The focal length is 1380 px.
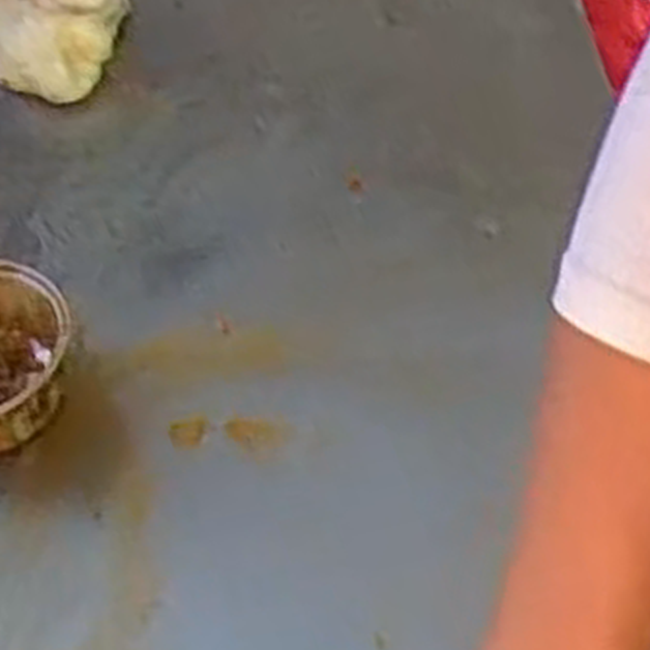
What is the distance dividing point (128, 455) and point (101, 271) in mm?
126

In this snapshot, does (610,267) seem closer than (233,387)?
Yes

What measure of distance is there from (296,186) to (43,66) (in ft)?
0.44

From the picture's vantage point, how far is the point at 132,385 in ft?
1.86

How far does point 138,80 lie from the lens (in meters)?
0.70

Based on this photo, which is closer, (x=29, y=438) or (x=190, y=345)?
(x=29, y=438)

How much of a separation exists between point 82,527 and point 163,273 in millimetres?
153

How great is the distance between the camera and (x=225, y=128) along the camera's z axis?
678 mm

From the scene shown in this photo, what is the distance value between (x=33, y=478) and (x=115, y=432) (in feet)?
0.12

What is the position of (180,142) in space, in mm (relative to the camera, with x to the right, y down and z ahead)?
(-70, -89, 671)

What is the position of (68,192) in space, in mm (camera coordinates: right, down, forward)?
(-119, -61, 644)

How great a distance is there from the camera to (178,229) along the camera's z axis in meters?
0.65

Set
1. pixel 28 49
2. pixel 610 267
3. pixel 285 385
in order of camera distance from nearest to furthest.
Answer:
pixel 610 267 < pixel 285 385 < pixel 28 49

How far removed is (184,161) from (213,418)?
0.515 ft

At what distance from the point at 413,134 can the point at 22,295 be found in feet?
0.77

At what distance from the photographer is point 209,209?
0.66 metres

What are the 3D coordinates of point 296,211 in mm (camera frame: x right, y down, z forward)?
(-13, -55, 667)

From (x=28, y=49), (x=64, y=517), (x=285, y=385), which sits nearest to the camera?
(x=64, y=517)

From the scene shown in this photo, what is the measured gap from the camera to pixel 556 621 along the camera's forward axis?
391 millimetres

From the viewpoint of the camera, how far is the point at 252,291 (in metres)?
0.64

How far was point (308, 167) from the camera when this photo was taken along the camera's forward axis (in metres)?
0.68

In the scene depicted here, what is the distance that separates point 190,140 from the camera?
0.67 metres
